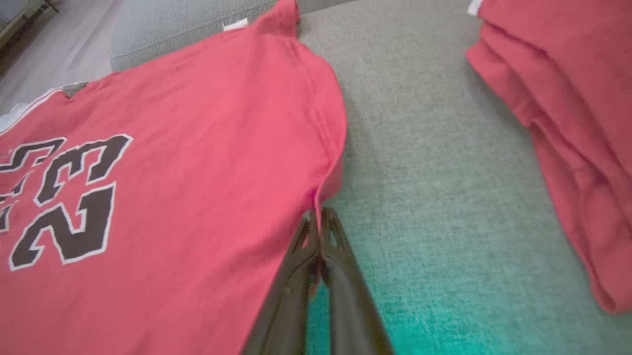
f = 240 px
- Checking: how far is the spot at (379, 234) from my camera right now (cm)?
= 10
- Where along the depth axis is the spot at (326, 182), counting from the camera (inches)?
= 4
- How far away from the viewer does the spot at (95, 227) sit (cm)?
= 13
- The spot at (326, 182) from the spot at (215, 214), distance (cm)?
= 6
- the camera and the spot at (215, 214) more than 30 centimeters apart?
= no
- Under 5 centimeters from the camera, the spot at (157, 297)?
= no
